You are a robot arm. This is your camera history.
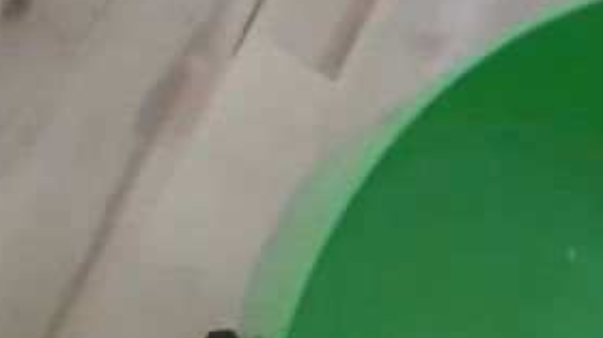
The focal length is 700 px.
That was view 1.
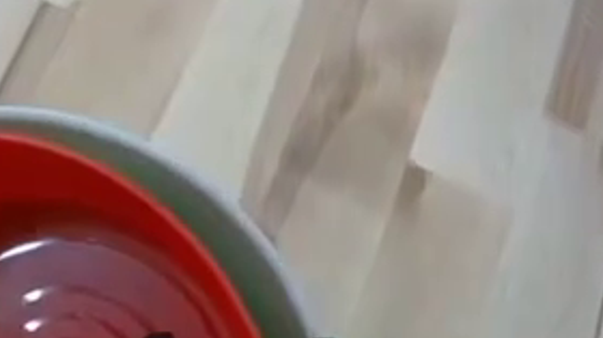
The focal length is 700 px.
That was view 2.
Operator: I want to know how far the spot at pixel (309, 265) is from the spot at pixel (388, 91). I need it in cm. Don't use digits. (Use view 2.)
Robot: eight centimetres
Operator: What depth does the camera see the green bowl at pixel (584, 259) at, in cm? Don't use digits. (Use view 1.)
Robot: sixteen centimetres
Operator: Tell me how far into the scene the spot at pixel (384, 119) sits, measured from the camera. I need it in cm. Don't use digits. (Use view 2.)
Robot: twenty-seven centimetres
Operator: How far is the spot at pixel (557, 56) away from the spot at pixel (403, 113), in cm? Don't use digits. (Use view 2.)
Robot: seven centimetres
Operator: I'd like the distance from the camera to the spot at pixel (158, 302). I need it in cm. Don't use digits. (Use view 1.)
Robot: twenty-five centimetres
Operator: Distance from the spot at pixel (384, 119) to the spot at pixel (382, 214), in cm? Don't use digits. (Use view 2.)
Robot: four centimetres
